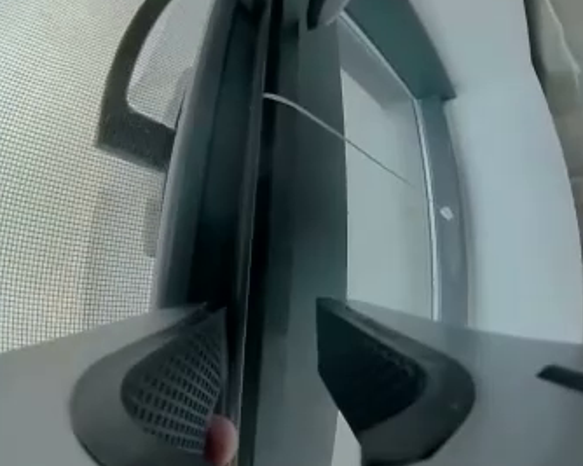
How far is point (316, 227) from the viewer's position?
134 millimetres

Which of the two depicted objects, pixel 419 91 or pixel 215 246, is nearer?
pixel 215 246

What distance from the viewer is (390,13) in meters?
0.412

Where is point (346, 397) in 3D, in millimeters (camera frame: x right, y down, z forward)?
(19, 58, 88)

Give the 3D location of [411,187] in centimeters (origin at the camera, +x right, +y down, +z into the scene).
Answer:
(28.4, -10.0, 59.4)

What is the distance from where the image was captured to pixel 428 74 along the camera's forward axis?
58.2 cm

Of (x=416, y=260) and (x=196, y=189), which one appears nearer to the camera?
(x=196, y=189)

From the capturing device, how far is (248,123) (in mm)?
112

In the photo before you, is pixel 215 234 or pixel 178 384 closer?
pixel 178 384

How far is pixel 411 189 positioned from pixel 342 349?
23.06 inches

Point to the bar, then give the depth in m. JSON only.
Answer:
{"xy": [280, 227], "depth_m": 0.116}

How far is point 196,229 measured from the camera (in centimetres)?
9.9

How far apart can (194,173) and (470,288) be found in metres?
0.693

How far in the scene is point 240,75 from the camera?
0.110 meters

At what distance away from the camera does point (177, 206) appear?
96 millimetres

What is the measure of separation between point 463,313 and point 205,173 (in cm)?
67.3

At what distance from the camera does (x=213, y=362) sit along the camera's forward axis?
0.092 metres

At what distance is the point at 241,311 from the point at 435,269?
0.643 metres
